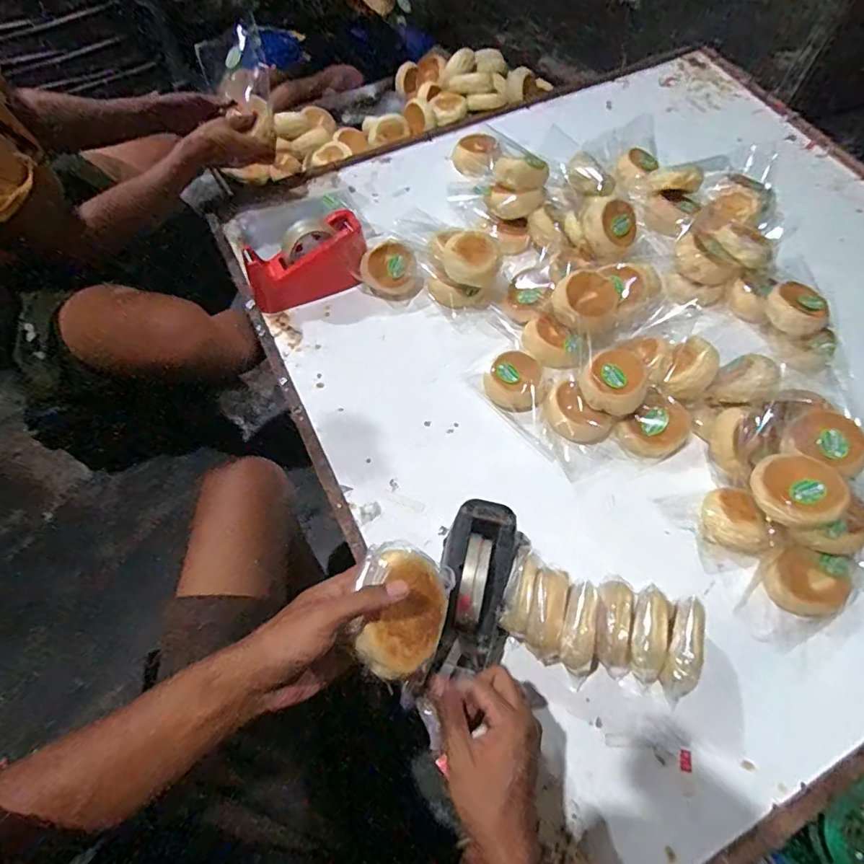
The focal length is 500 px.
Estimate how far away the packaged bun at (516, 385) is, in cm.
75.0
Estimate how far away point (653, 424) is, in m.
0.69
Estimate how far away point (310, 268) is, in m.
0.81
